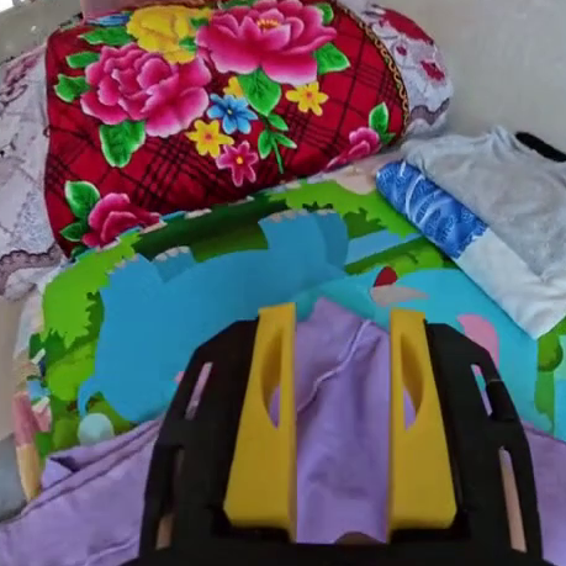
Query: How far are the surface at (408,6) and the surface at (79,363) from each other? A rough figure will do.
Result: That's roughly 1.13 m.
Query: Which has the larger depth value, the surface at (133,264) or the surface at (79,363)?
Result: the surface at (133,264)
Query: Next: the surface at (408,6) or the surface at (301,80), which is closer to the camera?
Result: That would be the surface at (301,80).
